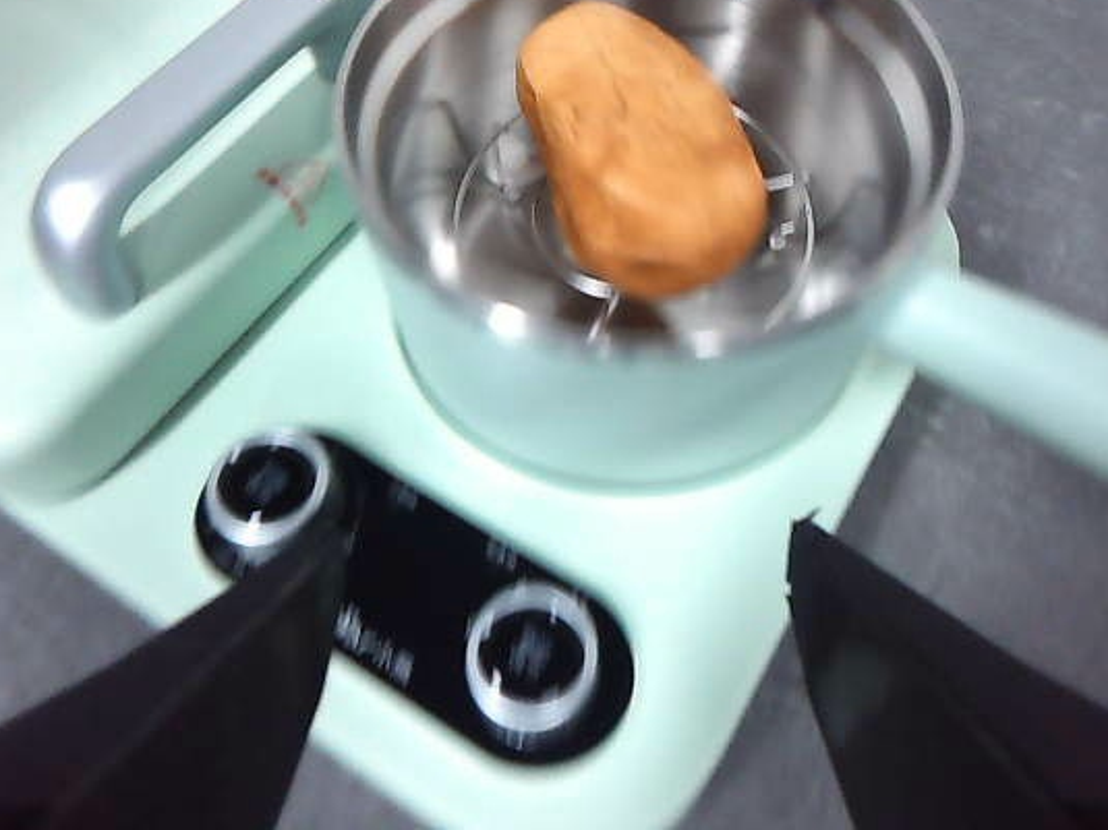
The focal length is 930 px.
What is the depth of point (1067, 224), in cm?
39.2
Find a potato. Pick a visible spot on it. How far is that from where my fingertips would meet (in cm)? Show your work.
Where the fingertips would meet: at (570, 554), depth ≈ 12.3 cm
Potato: at (659, 197), depth ≈ 23.1 cm
Forward = object depth − fingertip depth = 23.1 − 12.3 = 10.8 cm
Right of the fingertips ≈ 2.3 cm
Down from the fingertips ≈ -6.3 cm
Total distance = √(forward² + right² + down²) = √(10.8² + 2.3² + (-6.3)²) = 12.7 cm
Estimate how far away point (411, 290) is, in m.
0.229
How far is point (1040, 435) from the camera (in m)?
0.230
